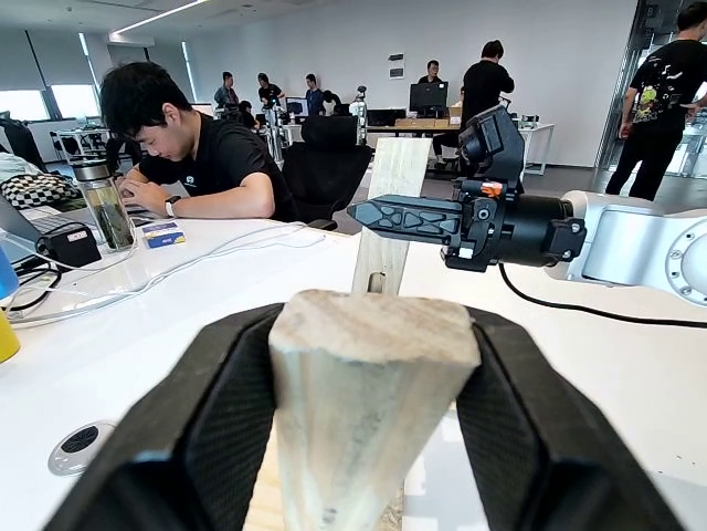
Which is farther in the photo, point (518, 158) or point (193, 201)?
point (193, 201)

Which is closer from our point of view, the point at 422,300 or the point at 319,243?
the point at 422,300

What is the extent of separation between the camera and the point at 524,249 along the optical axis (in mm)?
215

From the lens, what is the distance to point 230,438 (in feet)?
0.198

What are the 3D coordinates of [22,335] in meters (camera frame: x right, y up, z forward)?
(-0.455, -0.062, 0.447)

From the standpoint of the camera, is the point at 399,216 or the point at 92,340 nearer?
the point at 399,216

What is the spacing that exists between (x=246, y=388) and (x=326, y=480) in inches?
1.58

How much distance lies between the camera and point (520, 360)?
64 millimetres

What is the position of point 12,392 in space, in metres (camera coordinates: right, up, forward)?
(-0.376, -0.111, 0.356)

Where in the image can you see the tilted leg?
(391, 178)

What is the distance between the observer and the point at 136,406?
5.6 cm

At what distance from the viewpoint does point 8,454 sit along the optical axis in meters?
0.289

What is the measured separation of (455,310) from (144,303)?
0.557 m

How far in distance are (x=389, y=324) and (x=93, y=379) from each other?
431 mm

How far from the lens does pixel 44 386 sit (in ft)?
1.193

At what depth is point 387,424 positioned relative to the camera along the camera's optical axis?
0.254ft

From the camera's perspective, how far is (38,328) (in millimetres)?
462

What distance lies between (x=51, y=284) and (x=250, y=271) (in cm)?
32.6
